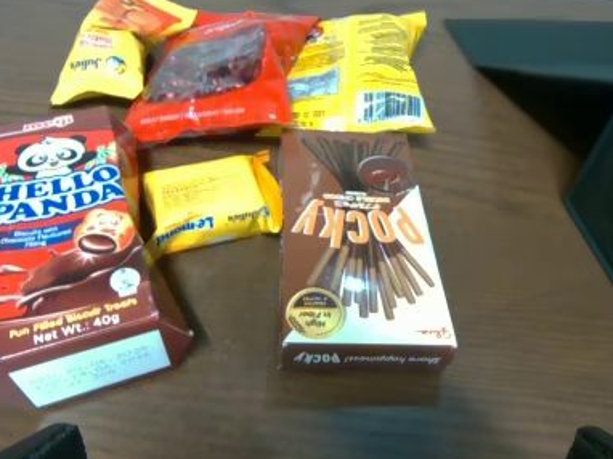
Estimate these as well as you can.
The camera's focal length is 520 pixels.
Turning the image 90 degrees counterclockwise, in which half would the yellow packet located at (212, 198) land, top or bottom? bottom
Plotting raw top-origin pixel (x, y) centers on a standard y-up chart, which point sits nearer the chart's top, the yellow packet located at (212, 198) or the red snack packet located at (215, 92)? the yellow packet
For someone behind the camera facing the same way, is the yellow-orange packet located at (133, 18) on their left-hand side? yes
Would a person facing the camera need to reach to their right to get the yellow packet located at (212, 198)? yes
